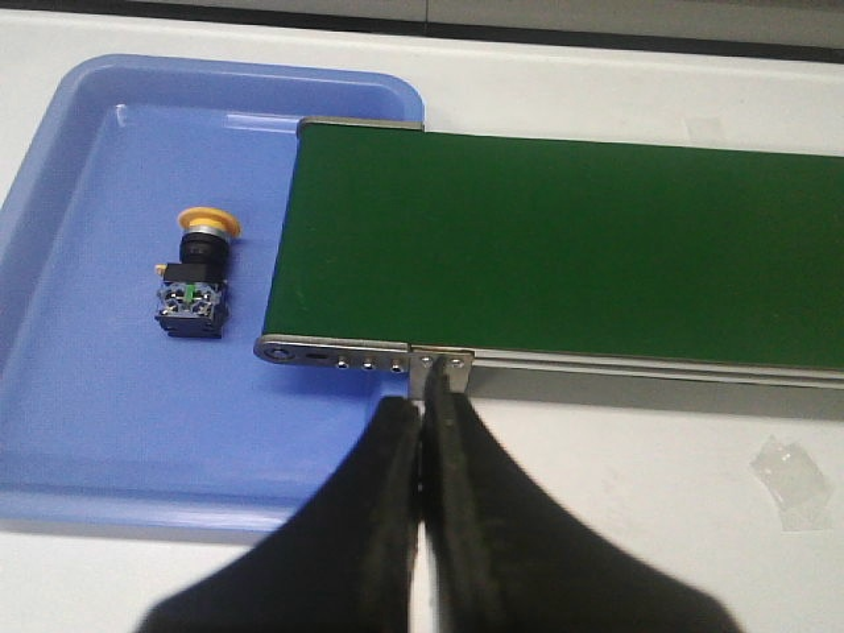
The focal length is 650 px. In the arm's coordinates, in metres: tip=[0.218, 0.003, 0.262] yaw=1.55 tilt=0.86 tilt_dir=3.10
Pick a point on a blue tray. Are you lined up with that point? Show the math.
Blue tray: pixel (79, 422)
Spot straight below the gripper: (388, 589)
Gap right in the picture ~ -0.178 m
Gap up in the picture ~ 0.082 m
Picture right, in the arm's axes = (cos(yaw), sin(yaw)) = (cos(1.55), sin(1.55)) = (0.021, 1.000)
Picture up, in the arm's axes = (-sin(yaw), cos(yaw)) = (-1.000, 0.021)
Move = gap right * picture right + gap up * picture up = -0.178 * (0.021, 1.000) + 0.082 * (-1.000, 0.021) = (-0.086, -0.176) m
Goal = tip + move = (0.218, 0.003) + (-0.086, -0.176) = (0.132, -0.173) m
Length of the move = sqrt((-0.086)**2 + (-0.176)**2) = 0.196 m
Lined up (within 0.02 m)? 0.196 >= 0.02, so no
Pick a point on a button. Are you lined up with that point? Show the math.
Button: pixel (195, 271)
Spot straight below the gripper: (388, 589)
Gap right in the picture ~ -0.124 m
Gap up in the picture ~ 0.167 m
Picture right, in the arm's axes = (cos(yaw), sin(yaw)) = (cos(1.55), sin(1.55)) = (0.021, 1.000)
Picture up, in the arm's axes = (-sin(yaw), cos(yaw)) = (-1.000, 0.021)
Move = gap right * picture right + gap up * picture up = -0.124 * (0.021, 1.000) + 0.167 * (-1.000, 0.021) = (-0.170, -0.120) m
Goal = tip + move = (0.218, 0.003) + (-0.170, -0.120) = (0.048, -0.117) m
Length of the move = sqrt((-0.170)**2 + (-0.120)**2) = 0.208 m
Lined up (within 0.02 m)? 0.208 >= 0.02, so no
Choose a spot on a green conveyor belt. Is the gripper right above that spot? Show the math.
Green conveyor belt: pixel (554, 243)
Spot straight below the gripper: (388, 589)
Gap right in the picture ~ 0.085 m
Gap up in the picture ~ 0.177 m
Picture right, in the arm's axes = (cos(yaw), sin(yaw)) = (cos(1.55), sin(1.55)) = (0.021, 1.000)
Picture up, in the arm's axes = (-sin(yaw), cos(yaw)) = (-1.000, 0.021)
Move = gap right * picture right + gap up * picture up = 0.085 * (0.021, 1.000) + 0.177 * (-1.000, 0.021) = (-0.175, 0.089) m
Goal = tip + move = (0.218, 0.003) + (-0.175, 0.089) = (0.043, 0.092) m
Length of the move = sqrt((-0.175)**2 + 0.089**2) = 0.196 m
Lined up (within 0.02 m)? 0.196 >= 0.02, so no
